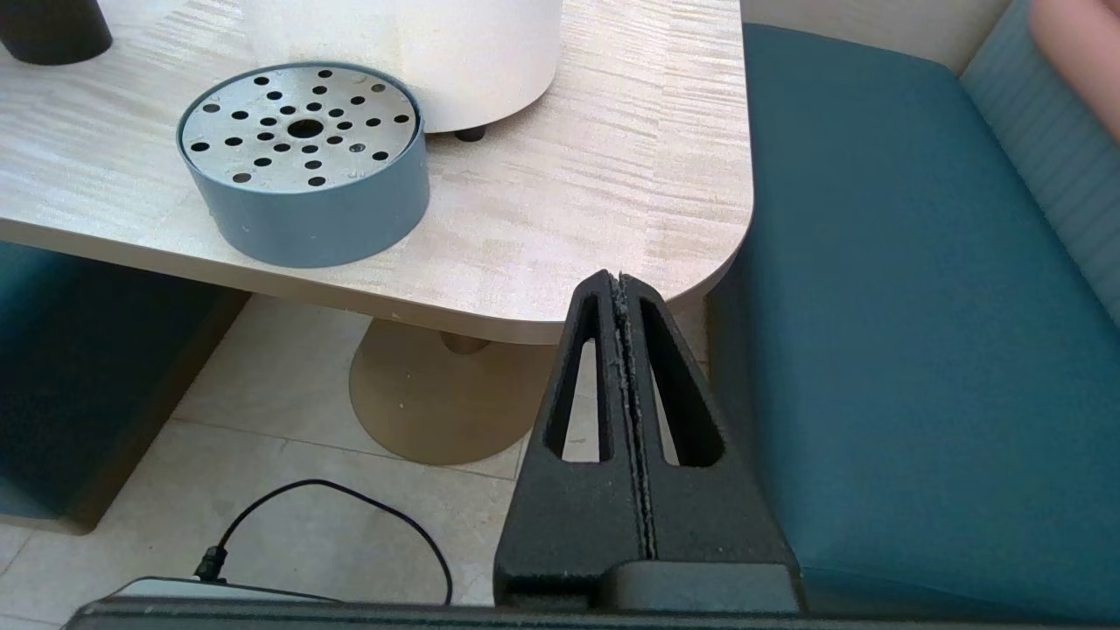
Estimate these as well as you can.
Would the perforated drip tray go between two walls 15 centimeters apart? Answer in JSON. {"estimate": true}
